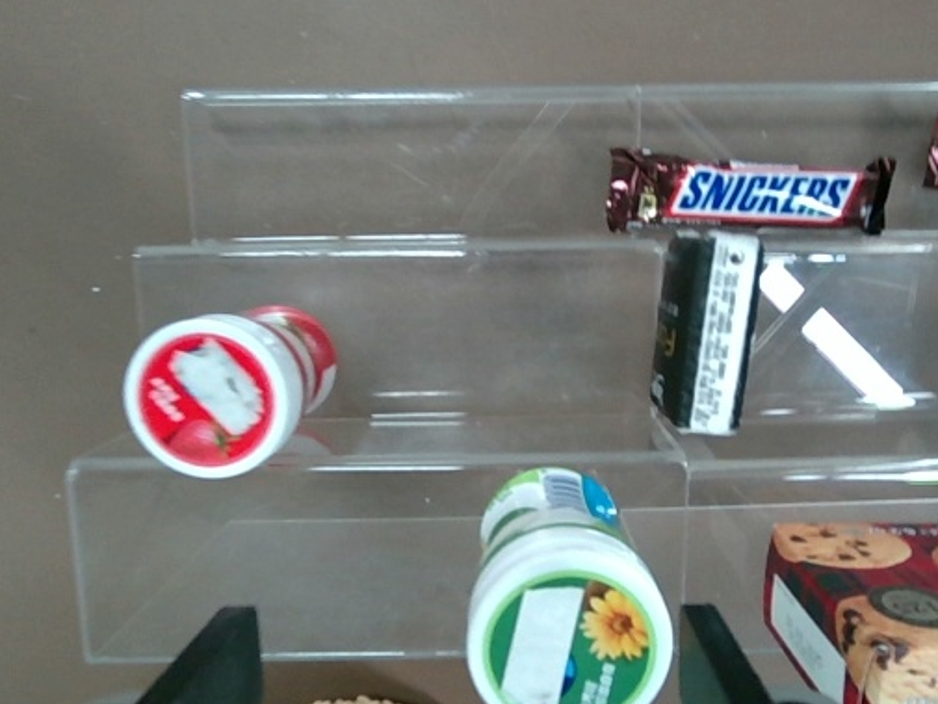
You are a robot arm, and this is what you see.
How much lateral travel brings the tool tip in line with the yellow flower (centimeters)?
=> The side offset from the fingertips to the yellow flower works out to 3.4 cm right.
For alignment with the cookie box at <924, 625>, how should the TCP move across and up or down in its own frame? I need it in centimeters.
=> The alignment correction needed for the cookie box at <924, 625> in gripper coordinates is 12.3 cm right and 2.4 cm down.
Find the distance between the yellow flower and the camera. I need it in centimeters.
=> The image puts the yellow flower at a depth of 18.4 cm.
